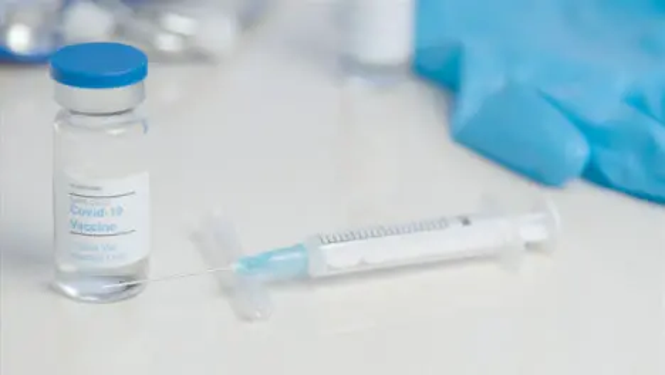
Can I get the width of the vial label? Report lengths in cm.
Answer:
2.1 centimeters.
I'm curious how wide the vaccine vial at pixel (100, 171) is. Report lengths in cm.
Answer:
2.1 centimeters.
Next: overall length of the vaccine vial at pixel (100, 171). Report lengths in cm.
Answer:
5.9 centimeters.
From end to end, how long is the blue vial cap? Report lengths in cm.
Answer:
2.1 centimeters.
